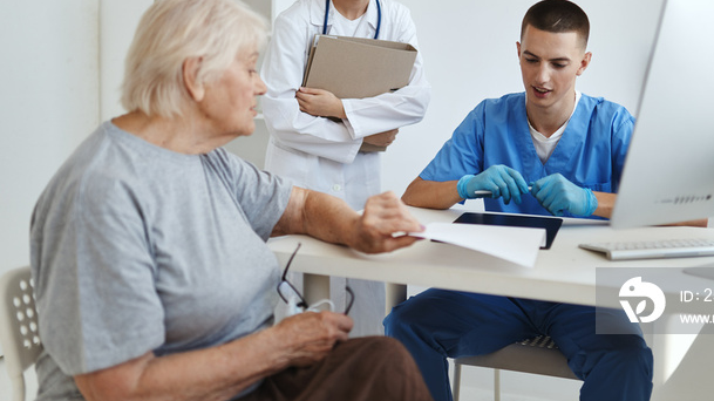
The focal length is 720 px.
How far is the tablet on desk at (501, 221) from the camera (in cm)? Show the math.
Endpoints: (453, 221), (557, 232)
True size: about 21.2 cm
Apparent size = sqrt((557 - 453)^2 + (232 - 221)^2) = 105 px
Depth = focal length * true size / apparent size = 720 * 21.2 / 105 = 145.4 cm
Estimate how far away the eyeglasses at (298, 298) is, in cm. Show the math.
Endpoints: (276, 291), (353, 291)
True size: about 12.8 cm
Apparent size = 353 - 276 = 77 px
Depth = focal length * true size / apparent size = 720 * 12.8 / 77 = 119.7 cm
